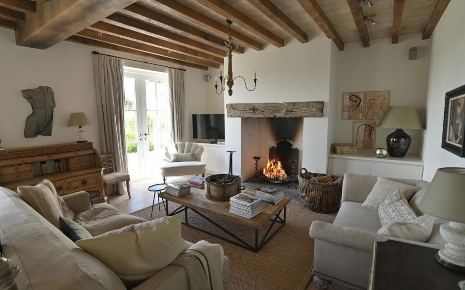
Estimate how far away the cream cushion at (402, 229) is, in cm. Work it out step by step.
Opposite edges: (379, 228), (430, 237)
True size: about 34.9 cm
Apparent size = sqrt((430 - 379)^2 + (237 - 228)^2) = 52 px
Focal length: about 240 px
Depth = focal length * true size / apparent size = 240 * 34.9 / 52 = 161.1 cm
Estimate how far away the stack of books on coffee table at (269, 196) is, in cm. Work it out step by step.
Opposite edges: (254, 190), (283, 197)
True size: about 34.0 cm
Apparent size = sqrt((283 - 254)^2 + (197 - 190)^2) = 30 px
Depth = focal length * true size / apparent size = 240 * 34.0 / 30 = 272.0 cm
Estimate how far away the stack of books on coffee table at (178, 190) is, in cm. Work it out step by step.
Opposite edges: (165, 190), (191, 187)
True size: about 32.7 cm
Apparent size = sqrt((191 - 165)^2 + (190 - 187)^2) = 26 px
Depth = focal length * true size / apparent size = 240 * 32.7 / 26 = 301.8 cm
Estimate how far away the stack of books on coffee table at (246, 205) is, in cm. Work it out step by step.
Opposite edges: (229, 205), (262, 205)
True size: about 33.5 cm
Apparent size = 262 - 229 = 33 px
Depth = focal length * true size / apparent size = 240 * 33.5 / 33 = 243.6 cm
